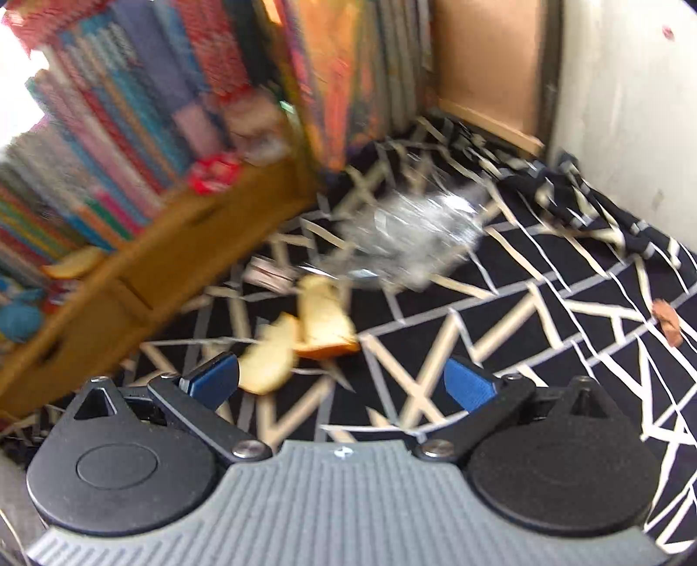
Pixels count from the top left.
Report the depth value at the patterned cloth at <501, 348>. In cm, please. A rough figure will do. 22
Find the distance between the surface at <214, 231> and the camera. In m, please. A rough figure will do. 0.31
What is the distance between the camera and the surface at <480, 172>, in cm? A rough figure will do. 34
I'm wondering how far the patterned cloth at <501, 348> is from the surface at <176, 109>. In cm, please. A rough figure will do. 35
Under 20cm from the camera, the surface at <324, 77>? No.
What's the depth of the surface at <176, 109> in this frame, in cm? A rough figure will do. 25
